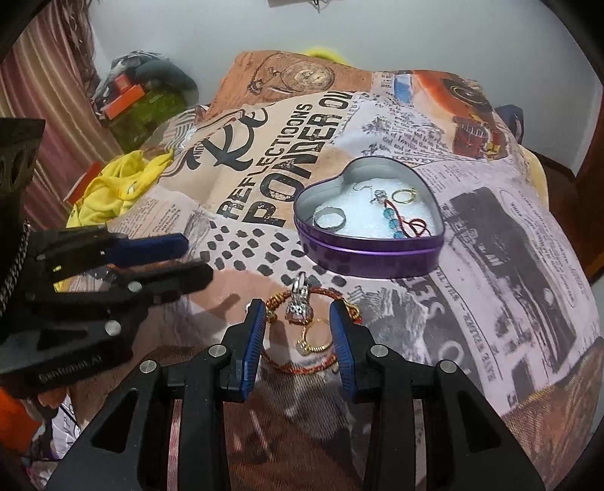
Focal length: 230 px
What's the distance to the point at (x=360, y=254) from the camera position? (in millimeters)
Approximately 129 mm.
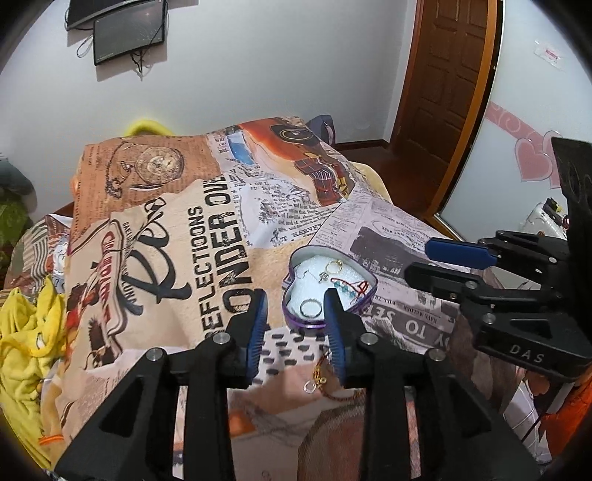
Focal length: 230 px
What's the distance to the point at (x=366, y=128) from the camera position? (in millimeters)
Approximately 1869 mm.
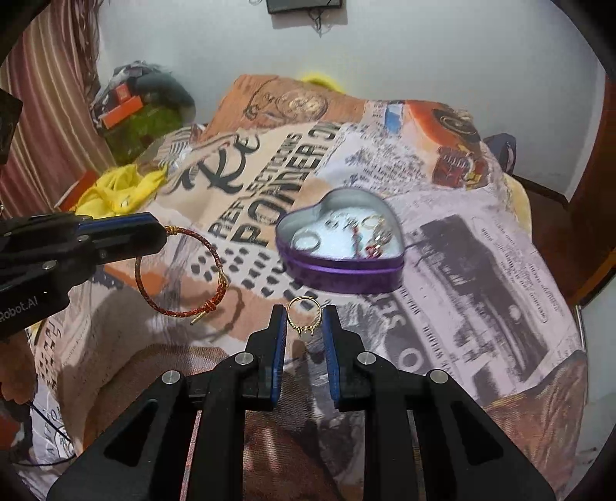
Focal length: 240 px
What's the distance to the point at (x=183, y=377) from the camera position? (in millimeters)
Approximately 65 mm.
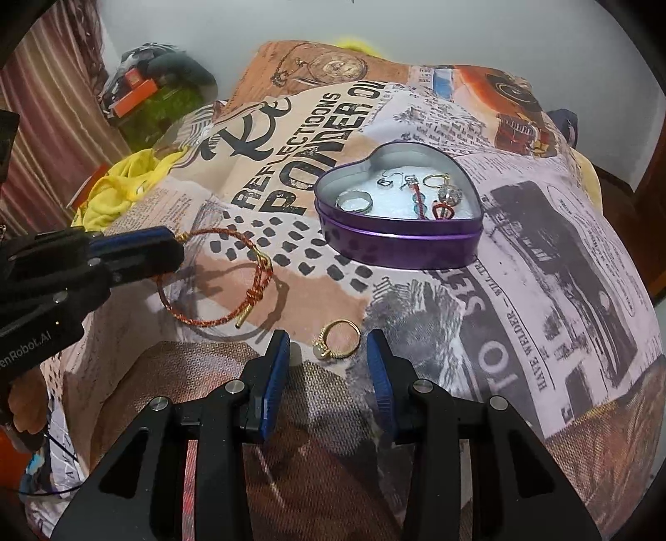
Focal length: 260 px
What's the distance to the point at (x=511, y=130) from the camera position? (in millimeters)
Approximately 235 mm.
